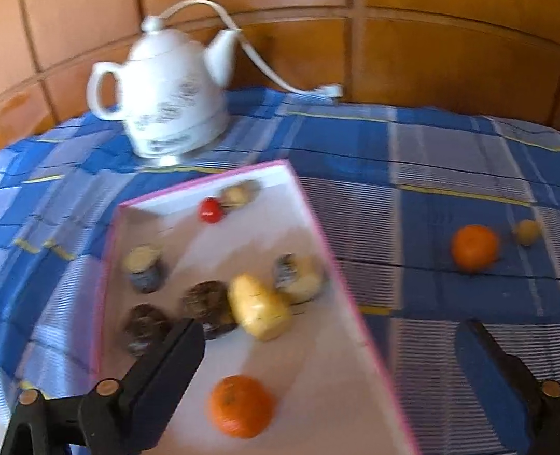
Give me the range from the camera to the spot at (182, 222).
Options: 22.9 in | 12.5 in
12.5 in
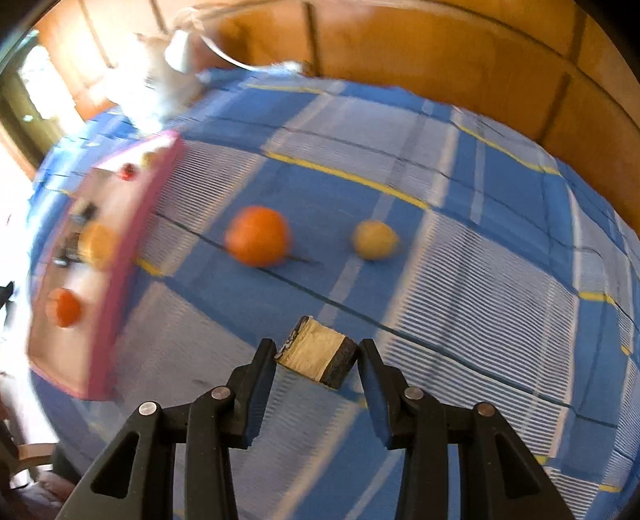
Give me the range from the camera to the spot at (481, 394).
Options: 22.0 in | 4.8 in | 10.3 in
4.8 in
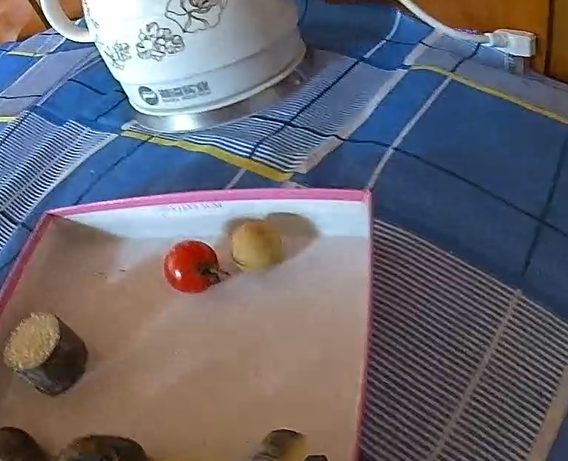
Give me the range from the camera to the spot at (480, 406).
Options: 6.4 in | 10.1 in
6.4 in
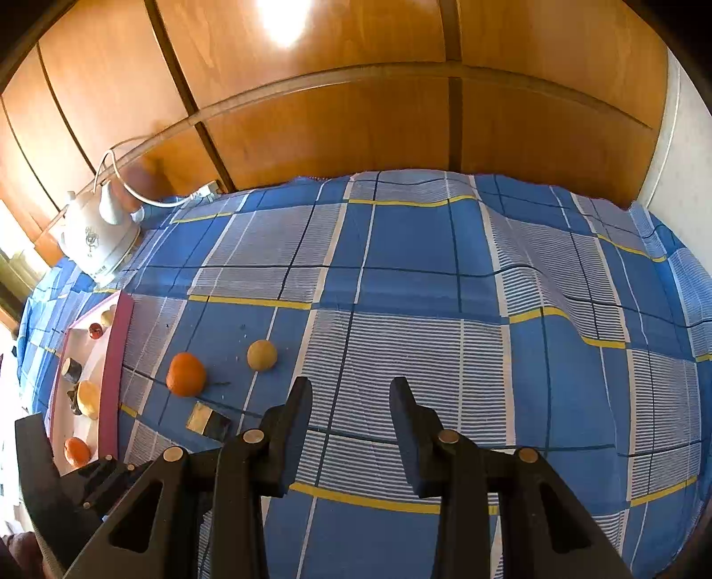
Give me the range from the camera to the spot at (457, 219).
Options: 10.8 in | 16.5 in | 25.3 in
10.8 in
